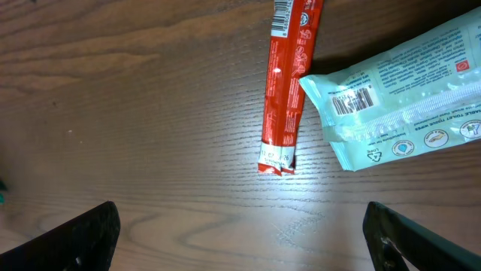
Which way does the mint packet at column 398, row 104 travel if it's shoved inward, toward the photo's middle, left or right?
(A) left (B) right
(A) left
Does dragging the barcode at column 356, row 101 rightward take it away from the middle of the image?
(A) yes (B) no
(A) yes
